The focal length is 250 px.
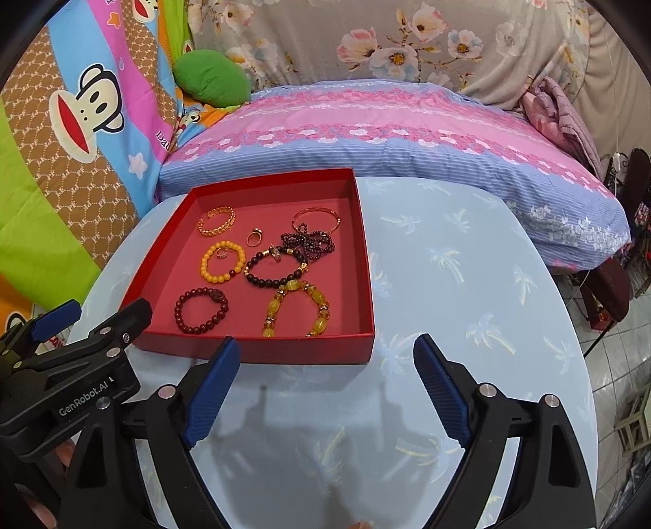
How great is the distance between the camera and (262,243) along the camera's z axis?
0.973 ft

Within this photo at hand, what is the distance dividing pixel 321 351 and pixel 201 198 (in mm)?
301

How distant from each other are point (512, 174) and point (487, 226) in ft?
0.639

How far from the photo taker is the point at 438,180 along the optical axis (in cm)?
37.4

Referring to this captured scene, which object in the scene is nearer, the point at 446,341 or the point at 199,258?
the point at 446,341

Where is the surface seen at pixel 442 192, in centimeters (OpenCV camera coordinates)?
(17.9, -12.6, 34.6)

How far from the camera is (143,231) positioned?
35.9 centimetres

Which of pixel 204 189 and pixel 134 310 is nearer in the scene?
pixel 134 310

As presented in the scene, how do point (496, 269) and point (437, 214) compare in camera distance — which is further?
point (437, 214)

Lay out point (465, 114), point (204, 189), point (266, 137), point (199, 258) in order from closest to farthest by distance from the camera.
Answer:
point (199, 258) < point (204, 189) < point (266, 137) < point (465, 114)

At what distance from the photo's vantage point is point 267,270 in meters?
0.267

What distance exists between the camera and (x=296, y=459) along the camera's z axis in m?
0.147

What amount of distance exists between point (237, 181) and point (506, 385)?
0.394 m

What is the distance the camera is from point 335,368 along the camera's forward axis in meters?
0.193

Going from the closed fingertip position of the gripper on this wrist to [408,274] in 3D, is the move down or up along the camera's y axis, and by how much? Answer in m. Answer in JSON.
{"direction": "up", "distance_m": 0.036}

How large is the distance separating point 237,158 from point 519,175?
1.799ft

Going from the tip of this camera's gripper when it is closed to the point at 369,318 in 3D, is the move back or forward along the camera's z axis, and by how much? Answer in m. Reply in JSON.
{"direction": "forward", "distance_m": 0.044}

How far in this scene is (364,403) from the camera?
0.564ft

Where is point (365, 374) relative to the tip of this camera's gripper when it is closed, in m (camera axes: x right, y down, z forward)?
(0.030, 0.043, 0.058)

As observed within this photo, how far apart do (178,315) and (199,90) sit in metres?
0.831

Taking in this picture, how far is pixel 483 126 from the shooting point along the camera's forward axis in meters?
0.537

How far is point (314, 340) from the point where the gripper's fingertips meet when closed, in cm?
3.1

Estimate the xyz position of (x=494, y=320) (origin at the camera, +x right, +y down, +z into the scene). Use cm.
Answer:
(16.1, 4.4, 20.1)

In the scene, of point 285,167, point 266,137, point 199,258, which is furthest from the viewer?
point 266,137

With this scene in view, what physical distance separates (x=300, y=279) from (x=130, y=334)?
173mm

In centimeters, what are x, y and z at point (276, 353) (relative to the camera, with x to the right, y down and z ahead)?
(-3.7, 5.9, 17.7)

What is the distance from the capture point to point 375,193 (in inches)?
13.70
